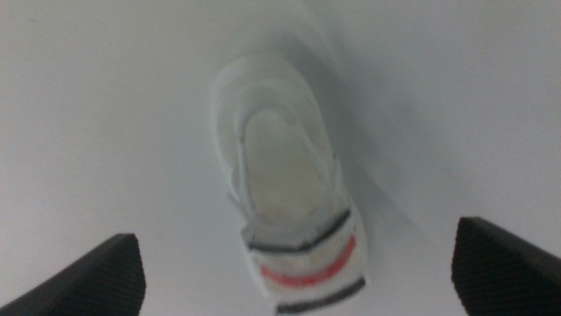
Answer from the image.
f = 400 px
<question>Hey, is the hand aimed at the shoe at (x=289, y=220) to within about 14mm? Write 1 for yes and 0 for no.</question>
<answer>0</answer>
<question>Give the along-axis distance from the fingertip plane to the shoe at (x=289, y=220).</question>
<answer>61mm</answer>
